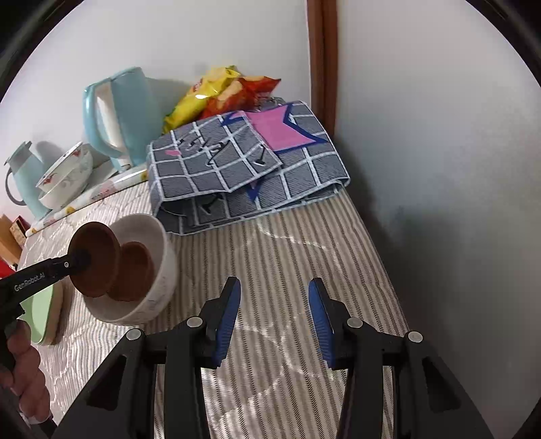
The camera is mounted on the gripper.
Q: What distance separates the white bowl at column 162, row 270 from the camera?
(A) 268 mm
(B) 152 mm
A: B
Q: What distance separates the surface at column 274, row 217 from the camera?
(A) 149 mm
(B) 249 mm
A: B
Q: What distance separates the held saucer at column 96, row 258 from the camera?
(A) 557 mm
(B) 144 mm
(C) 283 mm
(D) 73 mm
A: B
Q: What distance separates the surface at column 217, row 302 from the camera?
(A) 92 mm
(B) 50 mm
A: A
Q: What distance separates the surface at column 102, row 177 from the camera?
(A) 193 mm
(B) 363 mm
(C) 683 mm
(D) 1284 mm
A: B
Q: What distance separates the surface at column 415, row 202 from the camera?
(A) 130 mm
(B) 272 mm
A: B
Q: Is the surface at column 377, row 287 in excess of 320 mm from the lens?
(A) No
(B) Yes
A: A
